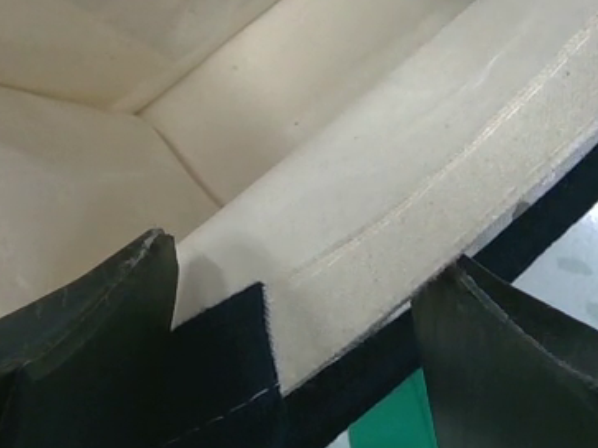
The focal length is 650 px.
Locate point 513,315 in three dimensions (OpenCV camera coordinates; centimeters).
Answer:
(3.0, 1.3, 9.4)

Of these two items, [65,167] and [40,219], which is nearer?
[40,219]

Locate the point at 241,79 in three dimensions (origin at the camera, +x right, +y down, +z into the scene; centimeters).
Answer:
(-3.3, -8.2, 36.4)

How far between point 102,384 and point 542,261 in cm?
27.2

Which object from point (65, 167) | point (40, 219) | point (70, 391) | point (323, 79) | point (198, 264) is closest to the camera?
point (70, 391)

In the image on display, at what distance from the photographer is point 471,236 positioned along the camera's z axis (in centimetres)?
11.7

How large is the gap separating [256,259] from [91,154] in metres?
0.152

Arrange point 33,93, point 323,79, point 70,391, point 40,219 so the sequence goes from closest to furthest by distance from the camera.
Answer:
point 70,391, point 40,219, point 33,93, point 323,79

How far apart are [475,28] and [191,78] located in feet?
0.786

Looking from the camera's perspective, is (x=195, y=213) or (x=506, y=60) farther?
(x=195, y=213)

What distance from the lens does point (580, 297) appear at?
319mm

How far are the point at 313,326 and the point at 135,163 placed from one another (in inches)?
7.85

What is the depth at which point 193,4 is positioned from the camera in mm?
319

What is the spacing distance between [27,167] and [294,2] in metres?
0.194

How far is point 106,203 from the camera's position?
0.251 m

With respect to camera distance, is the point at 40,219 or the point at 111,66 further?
the point at 111,66

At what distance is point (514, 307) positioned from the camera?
0.098 m

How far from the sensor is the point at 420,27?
33.6 centimetres

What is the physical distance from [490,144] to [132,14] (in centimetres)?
22.0

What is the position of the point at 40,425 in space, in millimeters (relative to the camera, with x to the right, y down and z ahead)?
(-29, 22, 73)

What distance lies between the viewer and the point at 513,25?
14.2cm

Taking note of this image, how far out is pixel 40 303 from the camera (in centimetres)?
9.9

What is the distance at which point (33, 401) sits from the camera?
72 mm
